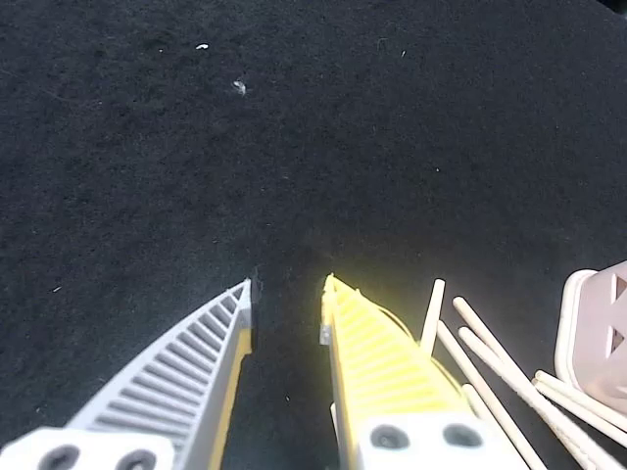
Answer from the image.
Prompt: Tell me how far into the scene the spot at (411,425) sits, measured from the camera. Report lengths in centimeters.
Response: ~7.1 cm

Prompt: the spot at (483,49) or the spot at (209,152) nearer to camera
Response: the spot at (209,152)

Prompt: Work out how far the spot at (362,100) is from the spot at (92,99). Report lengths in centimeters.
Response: ~13.5 cm

